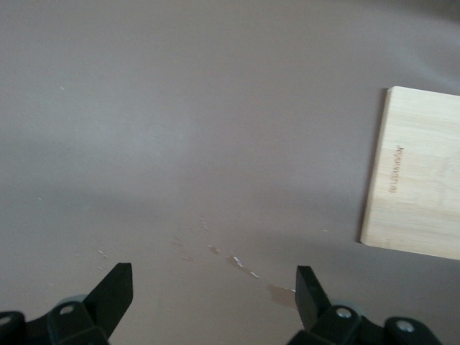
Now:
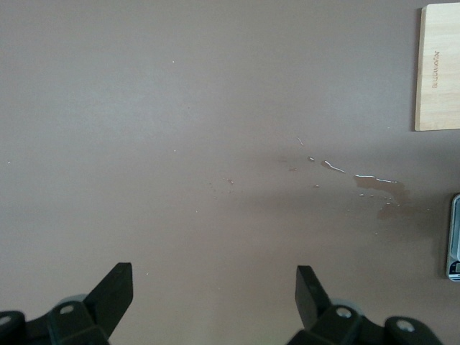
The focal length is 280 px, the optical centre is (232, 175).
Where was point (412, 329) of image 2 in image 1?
on the gripper
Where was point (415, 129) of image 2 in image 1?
[360, 241]
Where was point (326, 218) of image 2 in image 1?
[222, 334]
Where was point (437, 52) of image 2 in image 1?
[400, 148]
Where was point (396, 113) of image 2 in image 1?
[338, 213]
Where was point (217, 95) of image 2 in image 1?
[108, 141]
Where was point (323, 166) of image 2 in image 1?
[230, 262]
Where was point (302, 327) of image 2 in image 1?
on the gripper
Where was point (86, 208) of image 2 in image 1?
out of view
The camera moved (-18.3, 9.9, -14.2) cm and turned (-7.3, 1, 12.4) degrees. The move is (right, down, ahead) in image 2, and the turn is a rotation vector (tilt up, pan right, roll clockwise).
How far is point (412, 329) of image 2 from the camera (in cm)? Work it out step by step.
Match in image 1: it moves with the camera, so can't triangulate
Estimated depth ≈ 9.5 cm
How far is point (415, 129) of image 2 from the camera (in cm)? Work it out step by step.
Match in image 1: (360, 241)
Lens distortion: small
Corrected for the turn = (360, 241) rotated by (7.3, -1, -12.4) degrees = (359, 177)
Parallax in x = 359 - 415 = -56 px
Pixels from centre = 359 - 232 = 127 px
Depth = (focal length * move right - pixels from centre * move ahead) / parallax = (280 * (-18.3) - 127 * (-14.2)) / (-56) = (-5124 - (-1803.4)) / (-56) = -3320.6 / (-56) = 59.3 cm
